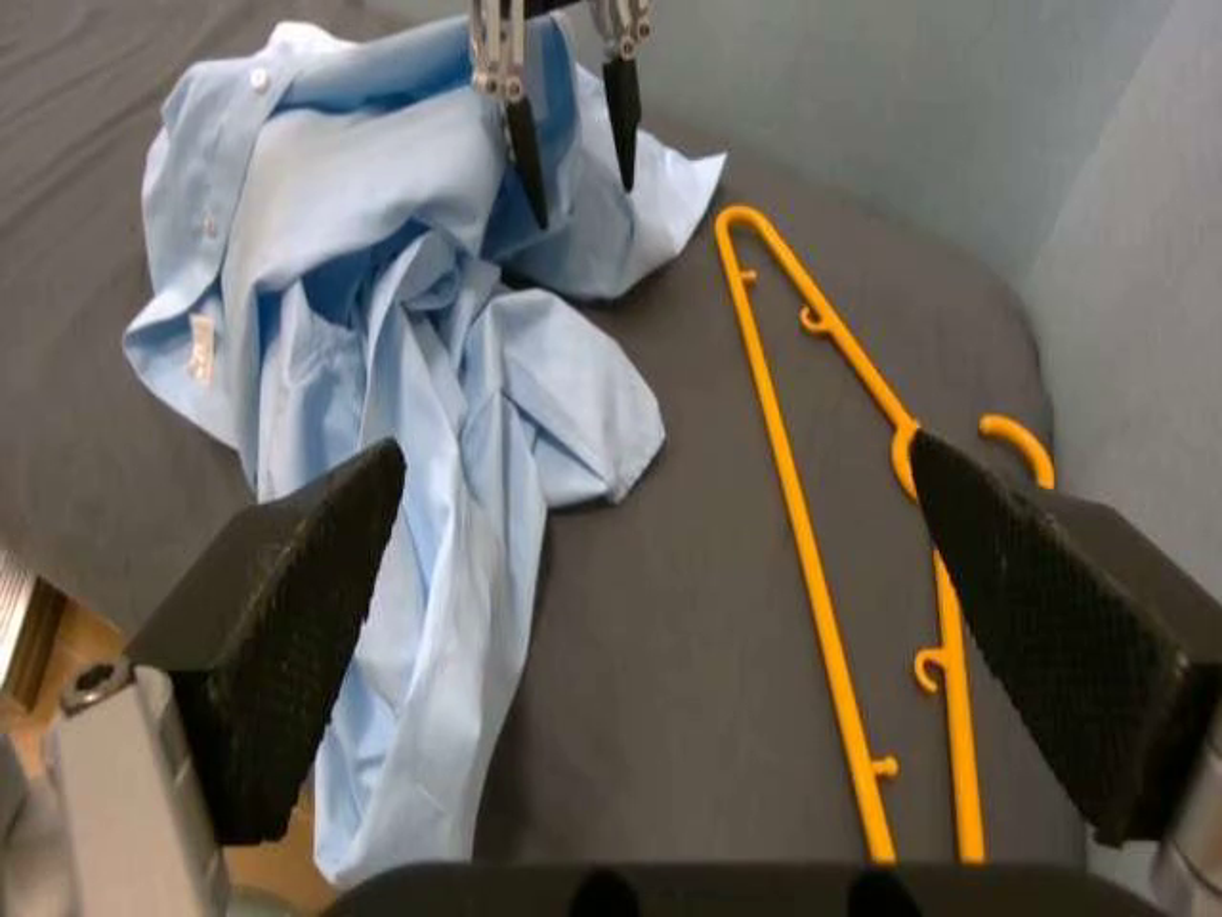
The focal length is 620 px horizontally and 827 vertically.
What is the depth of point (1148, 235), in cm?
43.3
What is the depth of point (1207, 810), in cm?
6.8
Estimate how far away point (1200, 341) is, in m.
0.353
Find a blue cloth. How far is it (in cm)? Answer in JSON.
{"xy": [337, 214], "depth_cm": 31.4}
